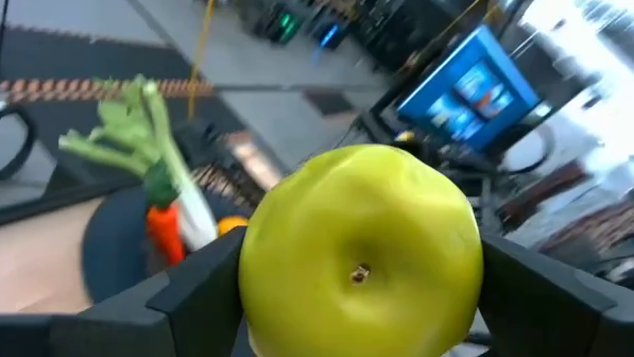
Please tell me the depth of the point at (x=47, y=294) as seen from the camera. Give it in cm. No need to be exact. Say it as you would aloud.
Forty-three centimetres.

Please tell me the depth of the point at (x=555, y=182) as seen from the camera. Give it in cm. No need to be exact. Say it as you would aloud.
Four hundred twenty-nine centimetres.

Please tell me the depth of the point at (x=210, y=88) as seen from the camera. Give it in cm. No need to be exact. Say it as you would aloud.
Two hundred eighty-six centimetres.

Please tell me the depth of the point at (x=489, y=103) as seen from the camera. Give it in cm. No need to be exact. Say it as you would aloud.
One hundred forty-nine centimetres.

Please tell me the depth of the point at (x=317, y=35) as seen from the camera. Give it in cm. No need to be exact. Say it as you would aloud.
Five hundred fifty-nine centimetres.

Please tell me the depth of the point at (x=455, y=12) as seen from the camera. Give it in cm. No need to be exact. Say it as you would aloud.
Four hundred sixty-seven centimetres.

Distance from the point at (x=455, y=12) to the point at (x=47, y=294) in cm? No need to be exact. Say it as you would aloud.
Five hundred thirty-seven centimetres.

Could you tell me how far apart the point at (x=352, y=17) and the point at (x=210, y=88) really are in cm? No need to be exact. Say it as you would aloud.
Three hundred fifty-one centimetres.

